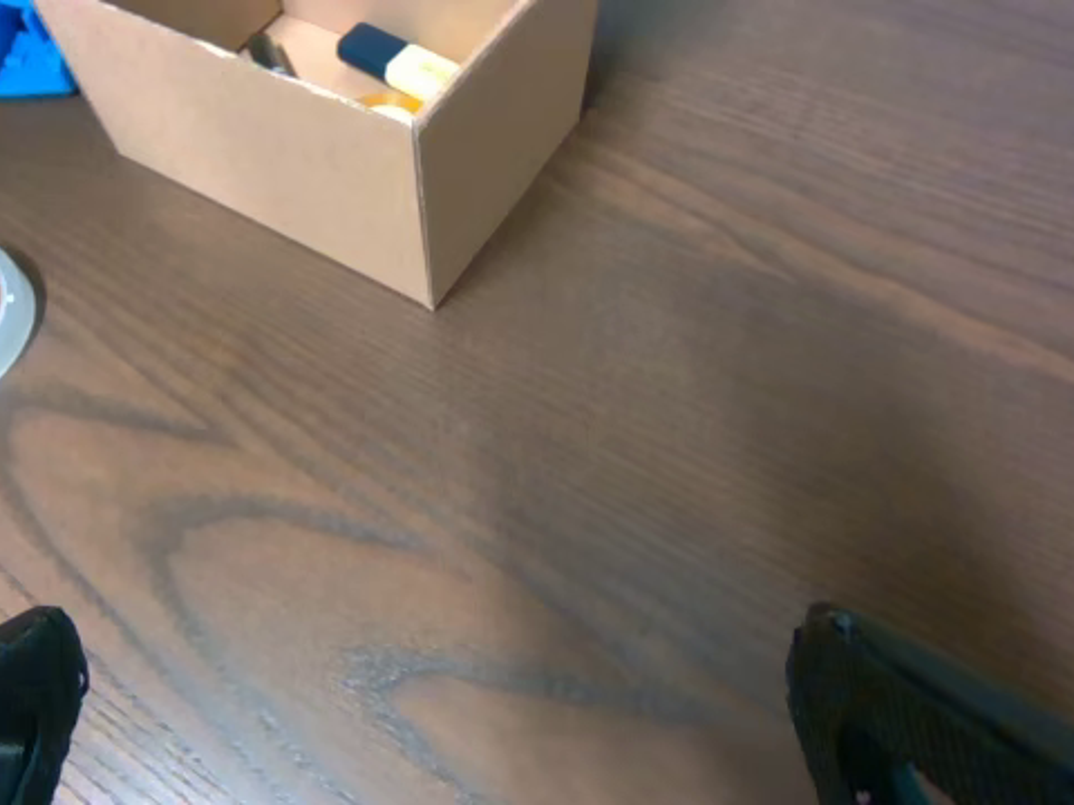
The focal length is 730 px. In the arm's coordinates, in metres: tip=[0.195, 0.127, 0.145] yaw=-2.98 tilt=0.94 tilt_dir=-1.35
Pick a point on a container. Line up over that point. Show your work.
Container: at (325, 157)
Spot straight below the gripper: (464, 749)
Error right in the picture ≈ -0.046 m
Error up in the picture ≈ 0.190 m
Picture right, in the arm's axes = (cos(yaw), sin(yaw)) = (cos(-2.98), sin(-2.98)) = (-0.987, -0.161)
Picture up, in the arm's axes = (-sin(yaw), cos(yaw)) = (0.161, -0.987)
Move = error right × picture right + error up × picture up = -0.046 × (-0.987, -0.161) + 0.190 × (0.161, -0.987) = (0.076, -0.180) m
Target = tip + move = (0.195, 0.127) + (0.076, -0.180) = (0.271, -0.053) m
Length of the move = √(0.076² + (-0.180)²) = 0.195 m
Lined up to begin with (within 0.02 m)? 0.195 ≥ 0.02, so no
